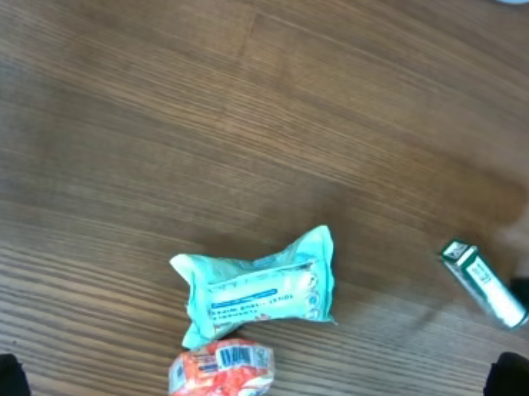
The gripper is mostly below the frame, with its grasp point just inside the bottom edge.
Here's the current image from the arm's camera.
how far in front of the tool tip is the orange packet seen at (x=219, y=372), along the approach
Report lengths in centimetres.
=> 17.5 centimetres.
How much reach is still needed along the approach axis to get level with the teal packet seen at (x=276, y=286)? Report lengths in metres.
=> 0.208 metres.
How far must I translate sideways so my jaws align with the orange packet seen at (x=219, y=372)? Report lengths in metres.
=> 0.029 metres to the left.
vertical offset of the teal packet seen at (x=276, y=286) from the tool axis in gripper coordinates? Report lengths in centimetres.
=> 12.2 centimetres down.
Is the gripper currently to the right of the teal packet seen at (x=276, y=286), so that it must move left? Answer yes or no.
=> No.
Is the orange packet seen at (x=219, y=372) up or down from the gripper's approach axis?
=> Down.
